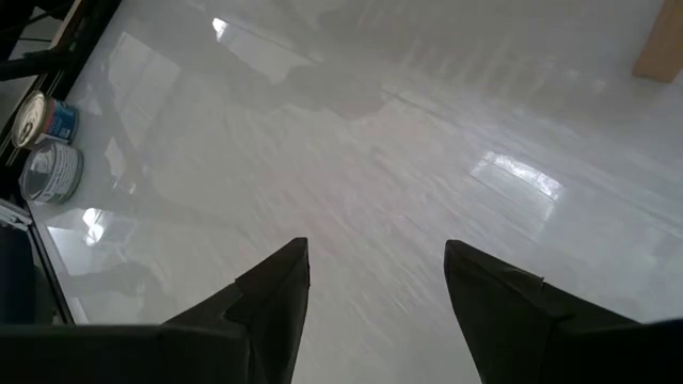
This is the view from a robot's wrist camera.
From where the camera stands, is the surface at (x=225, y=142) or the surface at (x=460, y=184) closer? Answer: surface at (x=460, y=184)
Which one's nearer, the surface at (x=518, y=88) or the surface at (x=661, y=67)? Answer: surface at (x=661, y=67)
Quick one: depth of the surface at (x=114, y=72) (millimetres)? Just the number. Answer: 491
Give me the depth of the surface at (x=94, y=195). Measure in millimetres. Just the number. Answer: 441
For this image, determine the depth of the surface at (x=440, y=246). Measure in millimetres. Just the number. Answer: 221
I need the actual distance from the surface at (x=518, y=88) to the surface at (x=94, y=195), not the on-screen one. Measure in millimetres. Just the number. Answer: 493
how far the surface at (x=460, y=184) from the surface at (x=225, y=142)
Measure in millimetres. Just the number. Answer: 232
